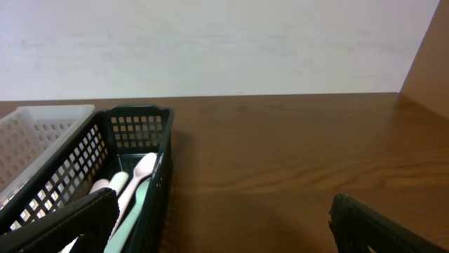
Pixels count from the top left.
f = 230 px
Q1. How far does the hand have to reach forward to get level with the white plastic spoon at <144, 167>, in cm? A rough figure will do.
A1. 21 cm

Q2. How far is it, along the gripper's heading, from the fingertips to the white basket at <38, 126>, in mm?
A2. 251 mm

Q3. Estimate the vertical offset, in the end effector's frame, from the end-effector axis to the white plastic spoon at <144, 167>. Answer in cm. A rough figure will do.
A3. down: 12 cm

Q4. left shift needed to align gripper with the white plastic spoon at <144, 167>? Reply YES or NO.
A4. YES

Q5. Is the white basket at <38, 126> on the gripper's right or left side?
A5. left

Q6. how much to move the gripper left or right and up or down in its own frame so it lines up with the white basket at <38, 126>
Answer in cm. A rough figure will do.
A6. left: 29 cm; down: 8 cm

